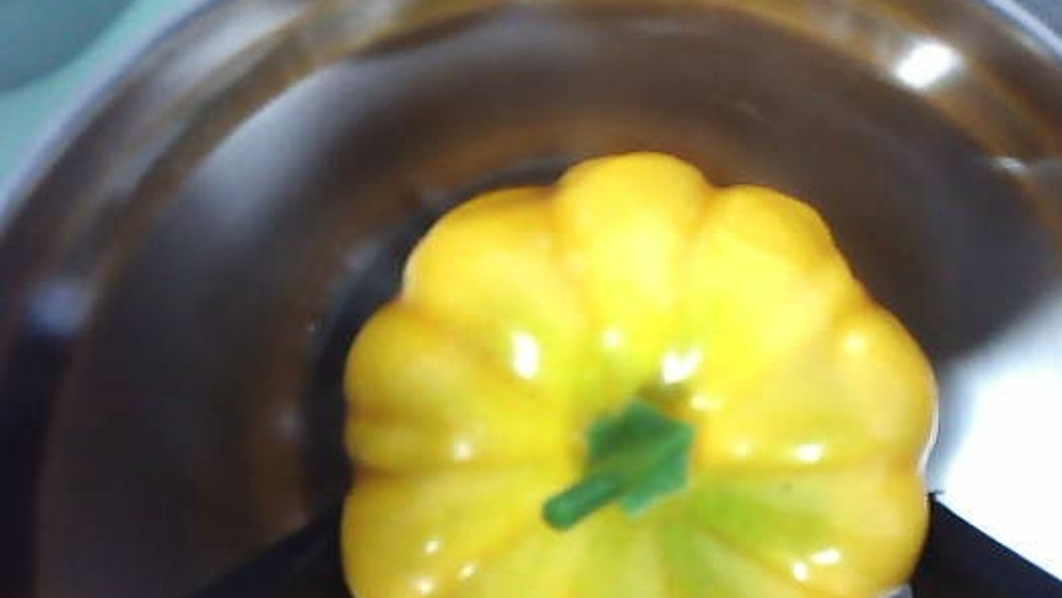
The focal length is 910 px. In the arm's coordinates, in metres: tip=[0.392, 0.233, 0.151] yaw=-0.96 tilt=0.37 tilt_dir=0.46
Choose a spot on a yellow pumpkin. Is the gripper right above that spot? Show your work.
Yellow pumpkin: pixel (619, 436)
Going straight down, the gripper lands at: (639, 530)
Gap right in the image ≈ -0.004 m
Gap up in the image ≈ 0.017 m
Image right, in the arm's axes = (cos(yaw), sin(yaw)) = (cos(-0.96), sin(-0.96)) = (0.574, -0.819)
Image up, in the arm's axes = (-sin(yaw), cos(yaw)) = (0.819, 0.574)
Move = gap right · image right + gap up · image up = -0.004 · (0.574, -0.819) + 0.017 · (0.819, 0.574) = (0.012, 0.013) m
Target = tip + move = (0.392, 0.233) + (0.012, 0.013) = (0.404, 0.246) m
Length of the move = √(0.012² + 0.013²) = 0.018 m
Lined up (within 0.02 m)? 0.018 < 0.02, so yes
